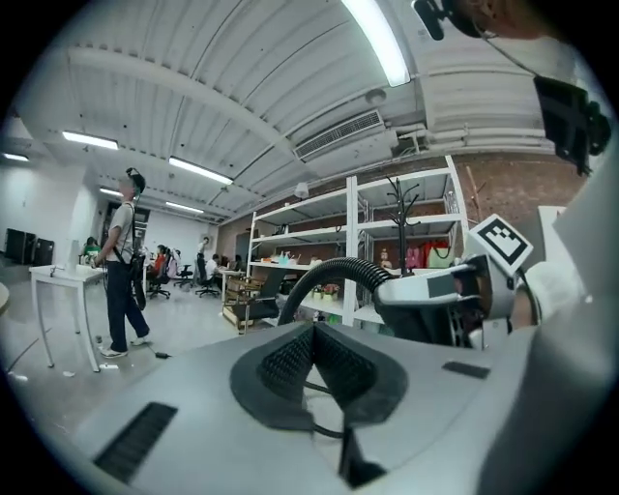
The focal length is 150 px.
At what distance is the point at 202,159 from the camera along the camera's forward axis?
2242mm

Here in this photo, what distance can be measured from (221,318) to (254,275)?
1454mm

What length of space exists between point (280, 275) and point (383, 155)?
2208 millimetres

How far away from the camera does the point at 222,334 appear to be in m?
1.665

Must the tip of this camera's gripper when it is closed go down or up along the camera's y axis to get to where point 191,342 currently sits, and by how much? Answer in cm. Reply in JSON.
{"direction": "down", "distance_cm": 109.7}

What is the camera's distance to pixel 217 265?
366.1 centimetres

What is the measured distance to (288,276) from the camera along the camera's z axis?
8.143ft

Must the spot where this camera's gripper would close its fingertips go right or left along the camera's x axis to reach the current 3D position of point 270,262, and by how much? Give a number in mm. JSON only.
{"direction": "left", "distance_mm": 700}

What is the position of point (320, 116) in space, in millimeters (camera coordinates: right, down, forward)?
(106, -1760, 1561)

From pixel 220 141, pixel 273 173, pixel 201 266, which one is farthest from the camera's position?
pixel 201 266

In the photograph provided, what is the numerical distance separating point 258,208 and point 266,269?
1.781m

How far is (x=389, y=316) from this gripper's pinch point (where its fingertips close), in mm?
78

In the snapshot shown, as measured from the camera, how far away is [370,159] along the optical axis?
1876 mm

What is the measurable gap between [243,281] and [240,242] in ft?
4.932

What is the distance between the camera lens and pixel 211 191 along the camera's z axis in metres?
3.629

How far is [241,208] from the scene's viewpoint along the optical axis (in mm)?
4813

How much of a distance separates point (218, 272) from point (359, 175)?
154.47 inches

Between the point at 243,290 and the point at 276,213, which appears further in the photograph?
the point at 276,213

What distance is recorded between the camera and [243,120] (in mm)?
1404

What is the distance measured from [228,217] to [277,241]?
3.935 metres

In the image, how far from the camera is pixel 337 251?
60.55 inches

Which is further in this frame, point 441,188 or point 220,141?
point 220,141

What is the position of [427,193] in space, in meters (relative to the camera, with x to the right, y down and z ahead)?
(1.297, -0.618, 1.358)

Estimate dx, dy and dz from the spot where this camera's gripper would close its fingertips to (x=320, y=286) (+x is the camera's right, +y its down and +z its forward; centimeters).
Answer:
(9.7, 45.3, 177.1)

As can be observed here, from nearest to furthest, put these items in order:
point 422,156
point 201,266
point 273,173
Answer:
point 422,156
point 273,173
point 201,266

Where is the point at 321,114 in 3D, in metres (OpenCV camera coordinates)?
(0.118, -1.764, 1.529)

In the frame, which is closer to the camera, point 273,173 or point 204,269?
point 273,173
